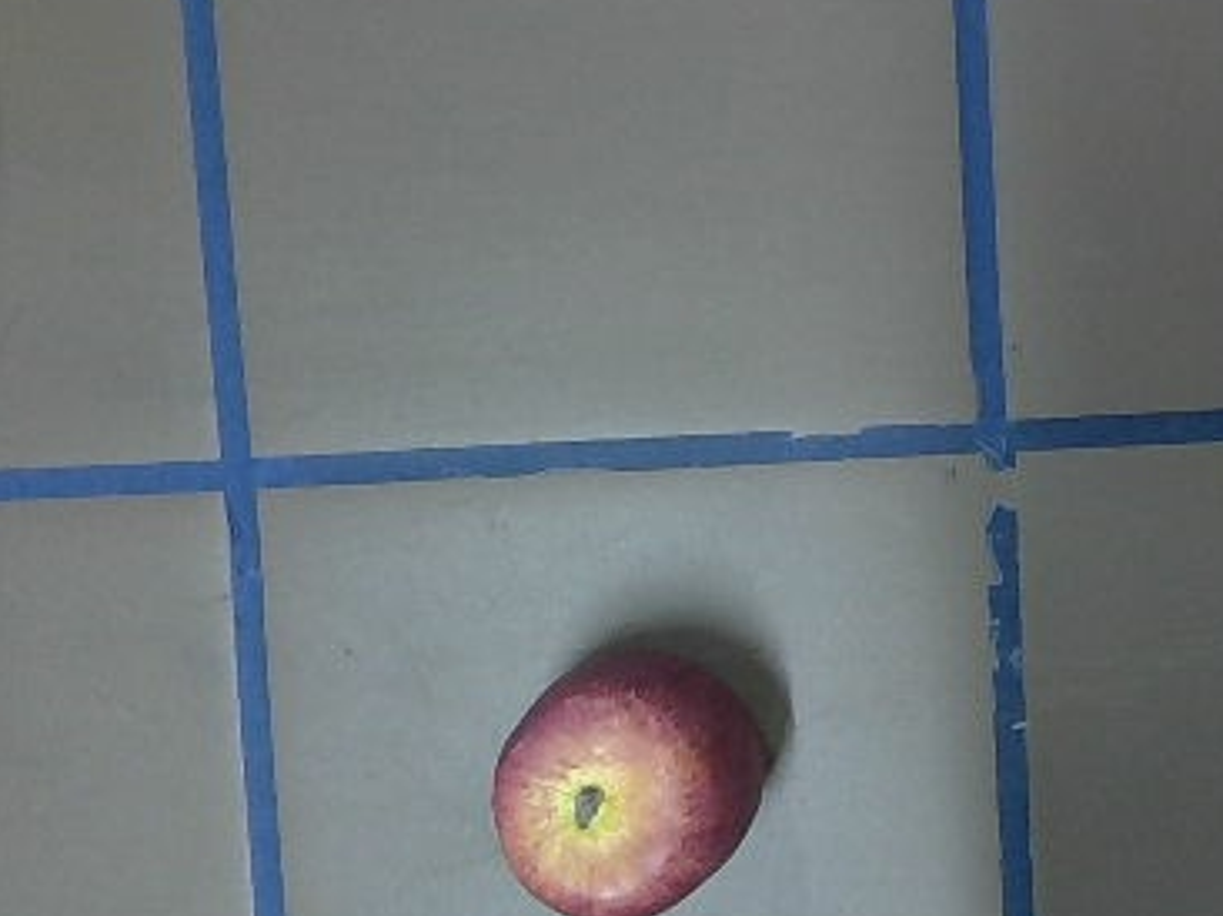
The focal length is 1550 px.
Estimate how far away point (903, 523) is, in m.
0.484
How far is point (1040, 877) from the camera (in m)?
0.490
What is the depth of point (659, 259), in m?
0.481
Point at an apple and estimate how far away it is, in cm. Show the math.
Pixel: (626, 783)
Edges: (537, 898), (714, 676)
Span in the image = √((714 − 537)² + (898 − 676)²) = 284 px
Real span ≈ 8.0 cm
Depth = focal length × real span / span in the image = 1550 × 8.0 / 284 = 43.7 cm
